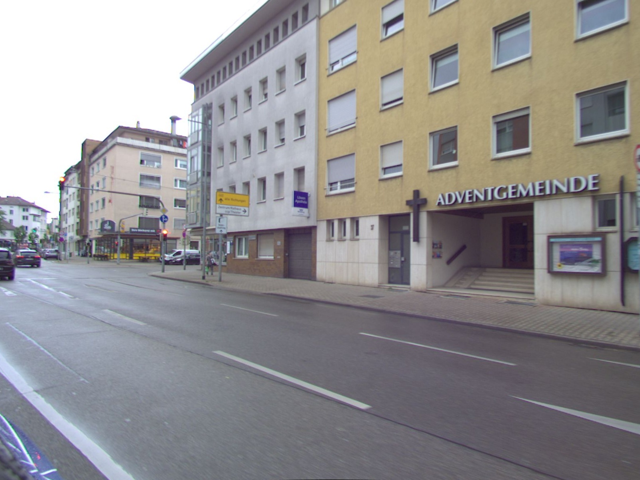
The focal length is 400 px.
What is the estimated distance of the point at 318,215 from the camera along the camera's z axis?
19.9 meters

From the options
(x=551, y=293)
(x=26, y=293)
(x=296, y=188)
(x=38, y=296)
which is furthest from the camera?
(x=296, y=188)

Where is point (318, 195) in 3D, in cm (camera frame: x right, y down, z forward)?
(-5, -216, 1996)

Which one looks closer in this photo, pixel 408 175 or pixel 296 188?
pixel 408 175

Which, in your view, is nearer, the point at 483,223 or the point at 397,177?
the point at 397,177

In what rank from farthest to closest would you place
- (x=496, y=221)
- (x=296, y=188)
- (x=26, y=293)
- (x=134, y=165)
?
(x=134, y=165)
(x=296, y=188)
(x=496, y=221)
(x=26, y=293)

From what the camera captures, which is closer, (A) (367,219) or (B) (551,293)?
(B) (551,293)

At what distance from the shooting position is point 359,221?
18.1m

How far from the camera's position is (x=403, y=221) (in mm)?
16659

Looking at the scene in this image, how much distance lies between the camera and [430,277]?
49.1 ft

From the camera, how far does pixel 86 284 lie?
65.9 feet

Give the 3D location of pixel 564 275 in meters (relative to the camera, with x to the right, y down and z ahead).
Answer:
(6.99, 0.99, 11.20)

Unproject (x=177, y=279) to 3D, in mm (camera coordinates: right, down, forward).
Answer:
(-8737, 2330, 24884)

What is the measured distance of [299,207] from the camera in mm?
19823

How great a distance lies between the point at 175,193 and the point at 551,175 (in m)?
53.4

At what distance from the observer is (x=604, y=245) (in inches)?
411

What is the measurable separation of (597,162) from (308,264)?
45.2 feet

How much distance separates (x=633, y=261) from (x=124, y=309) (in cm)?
1325

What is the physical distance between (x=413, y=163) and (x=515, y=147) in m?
3.93

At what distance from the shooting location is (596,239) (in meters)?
10.5

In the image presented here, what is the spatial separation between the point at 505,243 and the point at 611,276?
6852 mm

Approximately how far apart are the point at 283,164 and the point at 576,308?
15866mm

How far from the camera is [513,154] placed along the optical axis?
12.5 m
